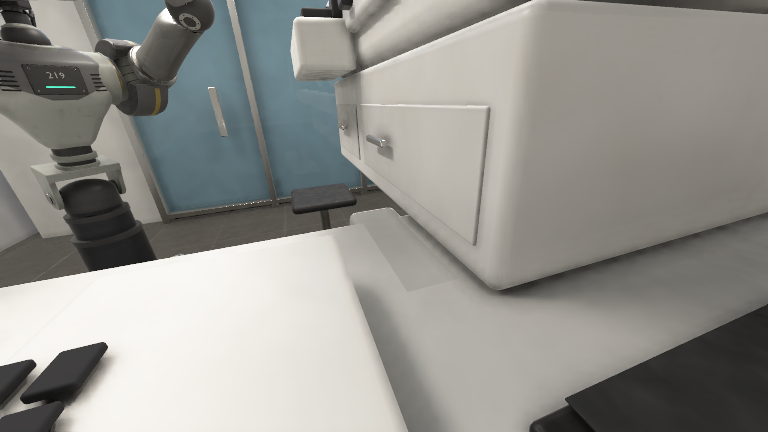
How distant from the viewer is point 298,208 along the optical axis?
5.542 feet

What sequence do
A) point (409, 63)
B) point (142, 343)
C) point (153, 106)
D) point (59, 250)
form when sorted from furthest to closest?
point (59, 250) → point (153, 106) → point (409, 63) → point (142, 343)

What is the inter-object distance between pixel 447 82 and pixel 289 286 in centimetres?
36.4

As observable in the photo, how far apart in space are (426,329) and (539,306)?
165mm

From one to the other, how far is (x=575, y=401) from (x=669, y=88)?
15.85 inches

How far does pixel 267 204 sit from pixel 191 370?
10.515ft

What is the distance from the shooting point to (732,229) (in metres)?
0.548

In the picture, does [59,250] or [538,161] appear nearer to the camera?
[538,161]

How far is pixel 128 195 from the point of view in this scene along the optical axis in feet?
9.180

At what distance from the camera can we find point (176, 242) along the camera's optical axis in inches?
98.15

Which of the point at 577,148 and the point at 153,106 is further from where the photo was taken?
the point at 153,106

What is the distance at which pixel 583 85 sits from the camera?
306 mm

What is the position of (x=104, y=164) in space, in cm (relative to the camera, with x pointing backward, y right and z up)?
(-77.5, -80.1, 14.8)

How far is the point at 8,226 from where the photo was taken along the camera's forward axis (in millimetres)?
2580

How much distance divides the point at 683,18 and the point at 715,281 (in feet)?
1.222

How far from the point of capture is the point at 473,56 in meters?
0.349

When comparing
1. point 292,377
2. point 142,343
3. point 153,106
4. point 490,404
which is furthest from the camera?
point 153,106

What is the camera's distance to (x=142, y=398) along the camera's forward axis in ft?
0.619

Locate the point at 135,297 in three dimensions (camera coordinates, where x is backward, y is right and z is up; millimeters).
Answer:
(-291, -267, -88)

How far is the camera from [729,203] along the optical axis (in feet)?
1.693

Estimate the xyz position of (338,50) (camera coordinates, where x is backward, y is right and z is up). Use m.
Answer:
(-0.824, -0.139, 0.504)

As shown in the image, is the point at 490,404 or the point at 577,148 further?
the point at 577,148

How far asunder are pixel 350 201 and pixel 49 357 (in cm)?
157.2
